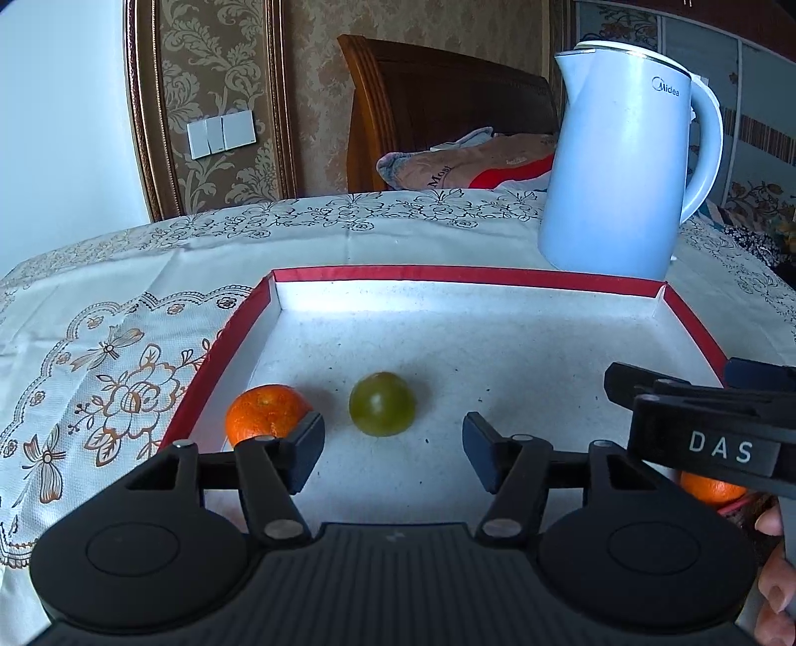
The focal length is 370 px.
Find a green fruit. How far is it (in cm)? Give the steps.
Location: (382, 400)
Opposite edges: (350, 415), (413, 394)
Span in pixels = √((413 - 350)² + (415 - 394)²) = 66 px
Physical span ≈ 3.1 cm
Distance from the camera = focal length × physical span / span in pixels = 370 × 3.1 / 66 = 17.4 cm
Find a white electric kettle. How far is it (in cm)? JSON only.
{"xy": [620, 198], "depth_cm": 26.5}
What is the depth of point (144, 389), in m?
0.208
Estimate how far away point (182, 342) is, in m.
0.248
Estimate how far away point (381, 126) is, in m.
0.976
